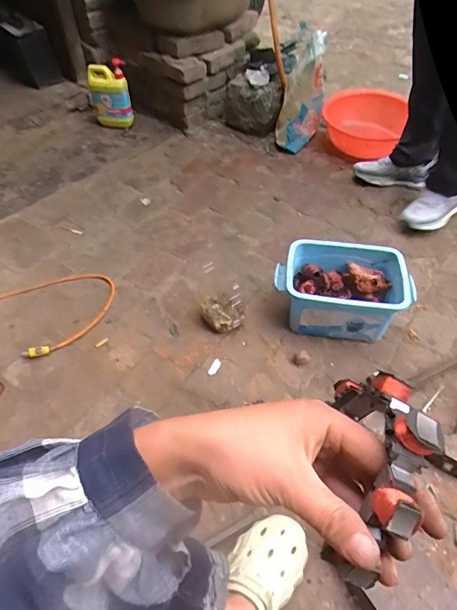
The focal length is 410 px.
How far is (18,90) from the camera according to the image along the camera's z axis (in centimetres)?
163.6

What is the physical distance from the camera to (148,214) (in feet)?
4.344

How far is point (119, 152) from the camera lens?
1.547 m

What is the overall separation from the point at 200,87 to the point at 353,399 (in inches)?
59.91

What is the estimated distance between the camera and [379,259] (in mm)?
947

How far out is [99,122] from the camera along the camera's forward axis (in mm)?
1635

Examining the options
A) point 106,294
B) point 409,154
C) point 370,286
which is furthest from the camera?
point 409,154

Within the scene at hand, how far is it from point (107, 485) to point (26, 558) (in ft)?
0.182

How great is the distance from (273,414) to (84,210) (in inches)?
48.31

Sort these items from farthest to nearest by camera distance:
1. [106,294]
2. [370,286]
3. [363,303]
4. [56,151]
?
[56,151] → [106,294] → [370,286] → [363,303]

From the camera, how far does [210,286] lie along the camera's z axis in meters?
1.058

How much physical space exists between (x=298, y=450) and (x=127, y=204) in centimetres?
129.8

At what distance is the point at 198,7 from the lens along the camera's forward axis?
4.097 ft

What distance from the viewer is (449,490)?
29.41 inches

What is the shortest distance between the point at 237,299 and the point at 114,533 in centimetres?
71.0

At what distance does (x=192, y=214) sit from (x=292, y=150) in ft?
1.689

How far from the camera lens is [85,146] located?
1574 mm

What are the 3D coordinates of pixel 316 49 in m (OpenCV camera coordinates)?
(0.260, -0.755, 1.228)

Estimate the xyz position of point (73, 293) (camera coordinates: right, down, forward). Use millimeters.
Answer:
(-418, -31, 1121)

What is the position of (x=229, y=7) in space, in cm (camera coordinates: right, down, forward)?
(0.5, -96.3, 134.2)

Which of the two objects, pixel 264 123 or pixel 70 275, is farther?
pixel 264 123

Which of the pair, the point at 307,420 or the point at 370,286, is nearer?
the point at 307,420

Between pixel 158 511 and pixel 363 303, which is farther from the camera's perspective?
pixel 363 303
